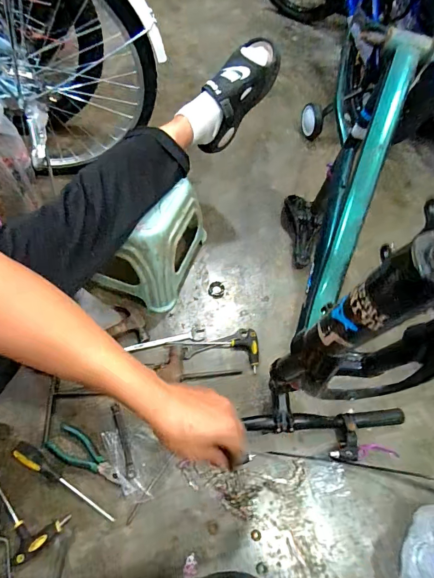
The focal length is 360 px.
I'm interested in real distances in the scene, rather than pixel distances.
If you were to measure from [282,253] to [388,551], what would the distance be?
2.211ft

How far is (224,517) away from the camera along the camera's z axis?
667 millimetres

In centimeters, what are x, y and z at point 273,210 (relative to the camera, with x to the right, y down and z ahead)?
(16.6, -22.9, 106.0)

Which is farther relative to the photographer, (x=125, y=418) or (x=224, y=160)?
(x=224, y=160)

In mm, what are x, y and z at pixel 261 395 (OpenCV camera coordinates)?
(96, 231, 784)

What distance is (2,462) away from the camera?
2.191 feet

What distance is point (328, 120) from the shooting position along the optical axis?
50.84 inches

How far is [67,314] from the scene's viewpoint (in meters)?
0.359

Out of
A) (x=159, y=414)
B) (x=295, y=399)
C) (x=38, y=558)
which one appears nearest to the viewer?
(x=159, y=414)

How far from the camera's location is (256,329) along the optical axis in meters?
0.861

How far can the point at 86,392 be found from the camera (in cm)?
74.6

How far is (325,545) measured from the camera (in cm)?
66.1

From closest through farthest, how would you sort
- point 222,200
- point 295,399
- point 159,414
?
point 159,414
point 295,399
point 222,200

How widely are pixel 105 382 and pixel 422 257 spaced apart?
0.302 metres

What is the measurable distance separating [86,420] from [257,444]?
1.141ft

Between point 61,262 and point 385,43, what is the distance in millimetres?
609

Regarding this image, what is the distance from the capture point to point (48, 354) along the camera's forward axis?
1.124 feet

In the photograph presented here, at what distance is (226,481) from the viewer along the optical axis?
27.16 inches

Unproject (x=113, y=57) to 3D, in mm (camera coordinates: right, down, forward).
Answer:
(-222, -497, 777)

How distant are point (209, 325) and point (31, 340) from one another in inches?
21.57

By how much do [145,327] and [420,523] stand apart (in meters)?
0.644

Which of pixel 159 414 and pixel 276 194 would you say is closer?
pixel 159 414
